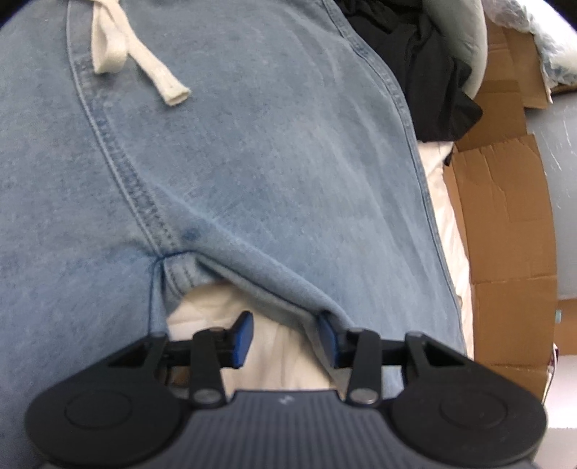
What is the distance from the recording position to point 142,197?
0.374ft

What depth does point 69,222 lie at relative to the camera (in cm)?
9.6

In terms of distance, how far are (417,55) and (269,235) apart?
0.897 ft

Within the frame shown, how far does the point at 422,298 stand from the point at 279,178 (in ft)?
0.796

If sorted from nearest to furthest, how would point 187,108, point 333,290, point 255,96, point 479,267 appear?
1. point 187,108
2. point 255,96
3. point 333,290
4. point 479,267

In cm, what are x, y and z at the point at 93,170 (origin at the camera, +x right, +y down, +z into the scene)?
(-10.5, -4.6, 10.4)

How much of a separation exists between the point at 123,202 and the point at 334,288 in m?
0.161

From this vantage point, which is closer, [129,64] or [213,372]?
[213,372]

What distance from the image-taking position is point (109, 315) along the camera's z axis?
0.343 feet

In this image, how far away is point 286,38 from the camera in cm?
17.5

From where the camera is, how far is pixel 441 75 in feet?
0.723

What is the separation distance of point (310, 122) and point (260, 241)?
111mm

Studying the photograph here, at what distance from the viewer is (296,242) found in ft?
0.612

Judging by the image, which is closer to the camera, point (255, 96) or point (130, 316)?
point (130, 316)

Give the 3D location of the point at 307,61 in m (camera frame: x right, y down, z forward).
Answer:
(0.013, -0.177, 0.189)

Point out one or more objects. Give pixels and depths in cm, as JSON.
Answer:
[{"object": "white drawstring", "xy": [146, 61], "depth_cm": 11.7}, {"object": "white sheet", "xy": [274, 346], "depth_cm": 17.2}, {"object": "black garment", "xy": [426, 69], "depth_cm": 21.6}]

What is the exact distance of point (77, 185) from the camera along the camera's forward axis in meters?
0.099

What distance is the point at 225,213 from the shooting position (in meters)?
0.153
